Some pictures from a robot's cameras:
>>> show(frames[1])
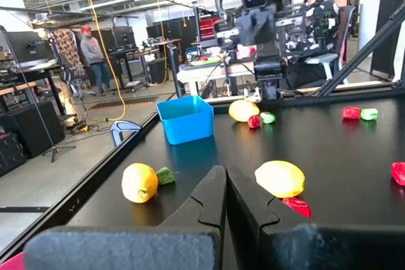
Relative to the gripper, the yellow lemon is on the right.
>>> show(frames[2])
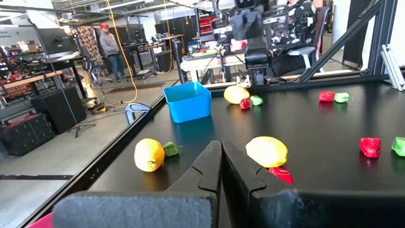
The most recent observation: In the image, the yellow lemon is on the right.
